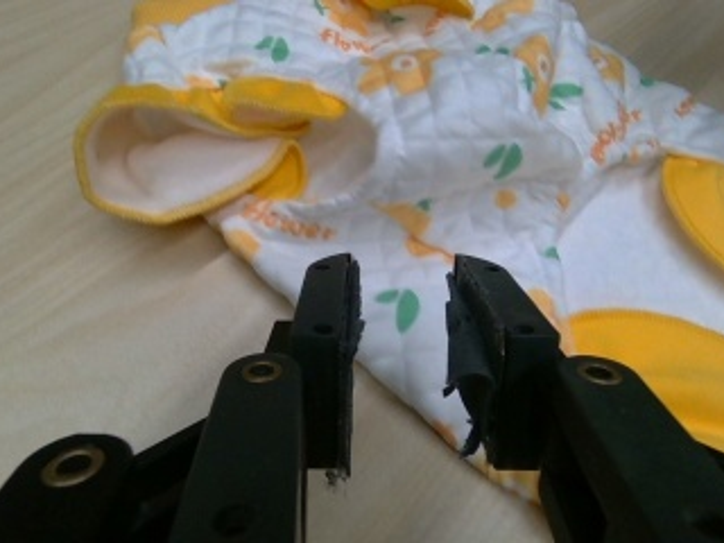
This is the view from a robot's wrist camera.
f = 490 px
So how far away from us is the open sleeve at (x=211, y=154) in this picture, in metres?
About 0.156 m.
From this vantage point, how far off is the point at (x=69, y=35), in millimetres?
About 203 mm.
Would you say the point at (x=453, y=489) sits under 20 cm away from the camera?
Yes.
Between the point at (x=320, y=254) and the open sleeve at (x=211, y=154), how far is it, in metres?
About 0.048 m.
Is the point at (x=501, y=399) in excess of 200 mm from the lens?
No.
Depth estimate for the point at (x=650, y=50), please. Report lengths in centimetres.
About 24.3 cm.
